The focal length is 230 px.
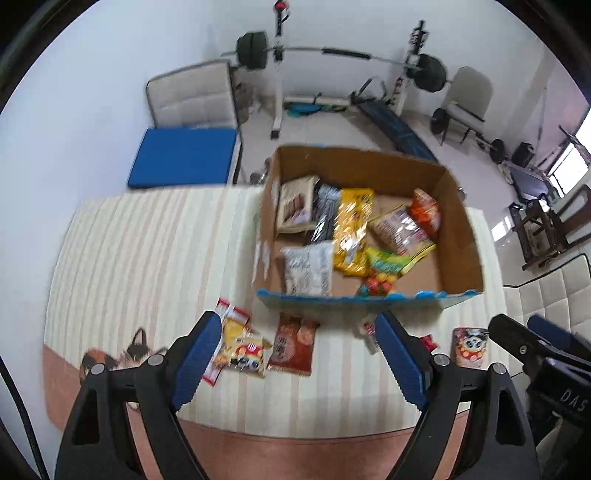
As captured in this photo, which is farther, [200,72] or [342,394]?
[200,72]

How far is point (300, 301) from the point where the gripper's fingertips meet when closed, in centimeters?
19.7

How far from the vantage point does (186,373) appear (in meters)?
0.073

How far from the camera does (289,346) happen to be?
1.182 ft

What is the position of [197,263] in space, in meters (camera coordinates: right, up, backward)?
(-0.209, -0.038, -0.433)

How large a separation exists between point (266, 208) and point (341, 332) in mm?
251

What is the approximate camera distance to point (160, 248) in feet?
1.435

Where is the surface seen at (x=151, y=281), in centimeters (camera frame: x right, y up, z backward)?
(-30.9, -7.6, -40.3)

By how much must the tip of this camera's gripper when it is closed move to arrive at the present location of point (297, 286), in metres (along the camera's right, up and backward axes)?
(-0.001, -0.033, -0.237)

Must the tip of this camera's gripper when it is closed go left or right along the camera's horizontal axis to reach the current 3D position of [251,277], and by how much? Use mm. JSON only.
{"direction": "left", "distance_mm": 90}

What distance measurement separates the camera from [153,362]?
0.224 ft

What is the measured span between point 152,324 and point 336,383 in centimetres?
36.8

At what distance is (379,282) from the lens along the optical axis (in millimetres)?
372

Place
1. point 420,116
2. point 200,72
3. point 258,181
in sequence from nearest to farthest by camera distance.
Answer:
point 200,72, point 258,181, point 420,116

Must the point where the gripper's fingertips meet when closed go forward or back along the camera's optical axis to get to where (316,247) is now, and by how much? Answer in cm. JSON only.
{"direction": "forward", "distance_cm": 26.1}

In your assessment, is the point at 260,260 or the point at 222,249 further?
the point at 222,249

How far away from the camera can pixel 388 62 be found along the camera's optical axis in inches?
52.21

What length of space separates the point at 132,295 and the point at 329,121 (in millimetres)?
2086

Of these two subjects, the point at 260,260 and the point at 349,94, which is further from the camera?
the point at 349,94

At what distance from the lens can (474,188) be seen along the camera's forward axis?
1591 mm

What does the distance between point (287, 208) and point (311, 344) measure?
0.828 ft

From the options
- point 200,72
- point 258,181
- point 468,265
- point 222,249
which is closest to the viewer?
point 468,265

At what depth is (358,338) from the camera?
14.86 inches

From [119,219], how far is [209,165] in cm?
47.6

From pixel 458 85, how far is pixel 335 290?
239.7 cm

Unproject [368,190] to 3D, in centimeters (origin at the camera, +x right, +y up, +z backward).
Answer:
(15.0, 11.9, -46.6)

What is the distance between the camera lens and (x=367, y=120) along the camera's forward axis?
76.20 inches
